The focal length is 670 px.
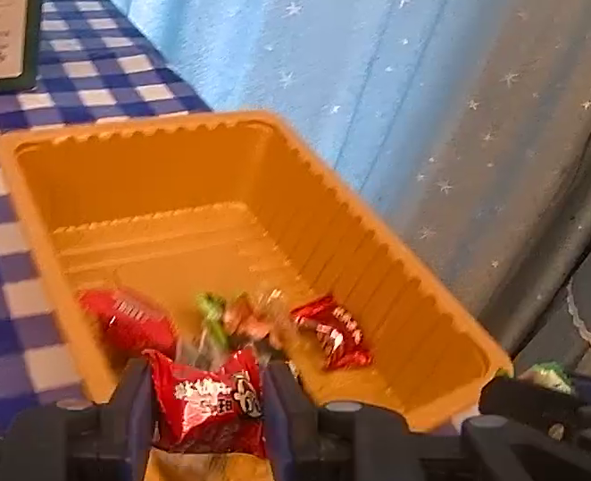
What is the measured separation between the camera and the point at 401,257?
40.4 centimetres

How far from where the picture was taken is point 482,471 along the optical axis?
0.293 feet

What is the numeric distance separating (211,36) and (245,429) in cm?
85.0

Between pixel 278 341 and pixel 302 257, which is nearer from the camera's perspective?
pixel 278 341

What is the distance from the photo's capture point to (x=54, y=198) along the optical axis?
0.412m

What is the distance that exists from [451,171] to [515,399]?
1105 millimetres

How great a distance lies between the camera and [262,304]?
1.347ft

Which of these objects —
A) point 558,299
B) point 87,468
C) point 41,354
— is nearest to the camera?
point 87,468

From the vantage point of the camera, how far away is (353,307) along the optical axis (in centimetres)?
42.8

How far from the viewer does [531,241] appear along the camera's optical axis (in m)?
1.317

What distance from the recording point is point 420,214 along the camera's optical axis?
133.4 cm

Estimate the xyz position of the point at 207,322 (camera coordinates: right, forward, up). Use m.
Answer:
(-0.050, 0.381, -0.047)

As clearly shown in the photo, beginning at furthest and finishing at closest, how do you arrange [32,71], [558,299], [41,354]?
1. [558,299]
2. [32,71]
3. [41,354]

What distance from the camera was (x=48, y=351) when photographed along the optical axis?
35.2 cm

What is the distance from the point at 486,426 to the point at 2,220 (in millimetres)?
391

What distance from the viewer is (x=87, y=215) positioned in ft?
1.421

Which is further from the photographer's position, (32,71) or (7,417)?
(32,71)

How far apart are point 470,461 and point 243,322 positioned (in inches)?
11.43

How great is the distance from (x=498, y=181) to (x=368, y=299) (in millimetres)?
912

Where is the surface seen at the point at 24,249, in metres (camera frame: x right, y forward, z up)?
(-0.174, 0.405, -0.007)

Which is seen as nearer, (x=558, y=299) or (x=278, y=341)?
(x=278, y=341)

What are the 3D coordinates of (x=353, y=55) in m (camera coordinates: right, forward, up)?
(0.088, 0.957, 0.270)

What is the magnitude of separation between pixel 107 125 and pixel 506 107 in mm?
921
